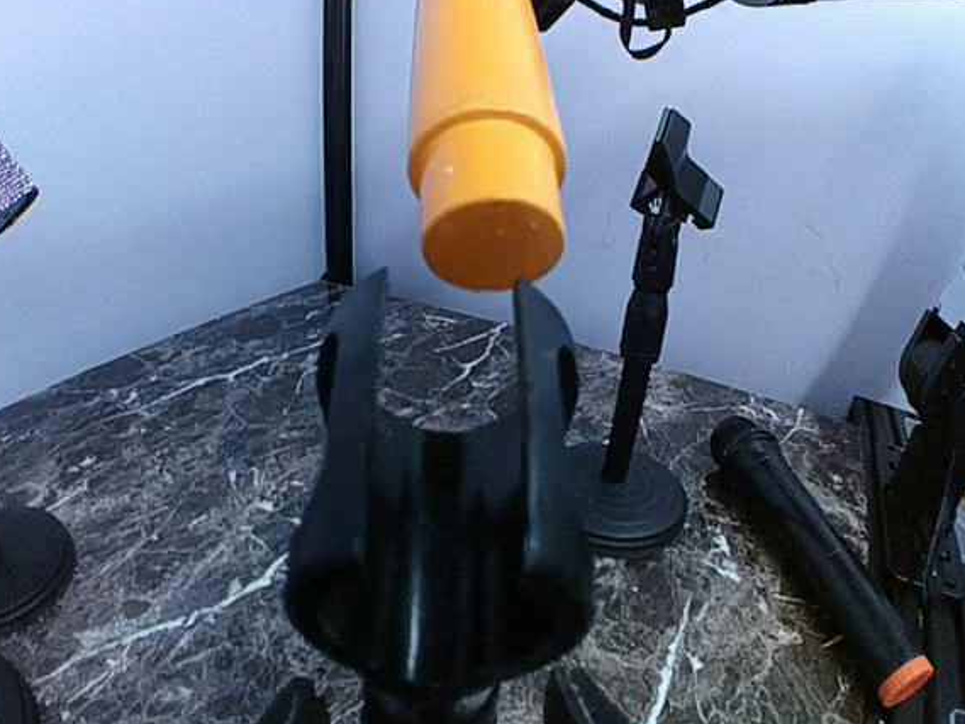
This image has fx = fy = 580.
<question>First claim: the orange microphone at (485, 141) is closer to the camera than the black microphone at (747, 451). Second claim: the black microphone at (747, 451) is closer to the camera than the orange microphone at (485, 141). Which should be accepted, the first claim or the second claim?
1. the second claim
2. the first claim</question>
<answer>2</answer>
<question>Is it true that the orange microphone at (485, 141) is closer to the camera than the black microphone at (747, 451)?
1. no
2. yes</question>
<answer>2</answer>
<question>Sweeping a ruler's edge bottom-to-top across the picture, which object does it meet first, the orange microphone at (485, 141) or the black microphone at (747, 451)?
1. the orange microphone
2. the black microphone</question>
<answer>2</answer>
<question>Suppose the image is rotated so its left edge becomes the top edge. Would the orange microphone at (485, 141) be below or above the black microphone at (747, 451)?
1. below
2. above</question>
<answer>2</answer>
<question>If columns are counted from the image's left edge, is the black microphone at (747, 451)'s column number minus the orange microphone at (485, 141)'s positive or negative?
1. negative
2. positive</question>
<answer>2</answer>
